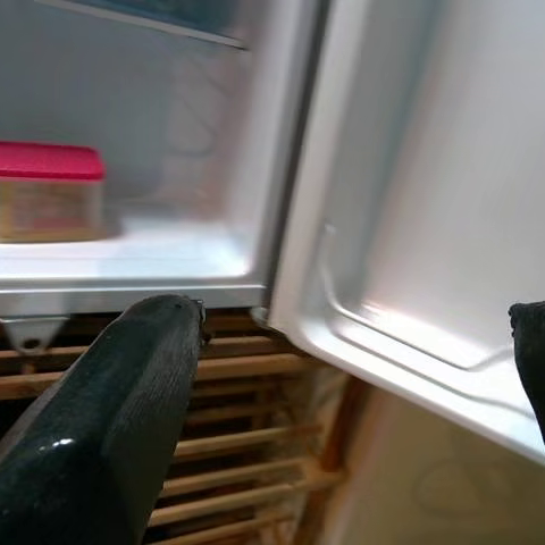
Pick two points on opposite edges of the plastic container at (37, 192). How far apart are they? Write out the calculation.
Physical span ≈ 8.2 cm
Edge pixels: (37, 143), (37, 242)
Span in the image = 242 - 143 = 99 px
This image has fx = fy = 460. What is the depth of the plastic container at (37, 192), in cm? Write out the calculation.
Distance from the camera = focal length * physical span / span in the image = 460 * 8.2 / 99 = 38.1 cm
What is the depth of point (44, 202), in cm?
36.6
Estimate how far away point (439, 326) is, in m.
0.310
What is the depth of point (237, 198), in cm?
45.0
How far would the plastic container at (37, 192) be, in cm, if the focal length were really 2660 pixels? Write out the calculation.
Distance from the camera = focal length * physical span / span in the image = 2660 * 8.2 / 99 = 220.3 cm
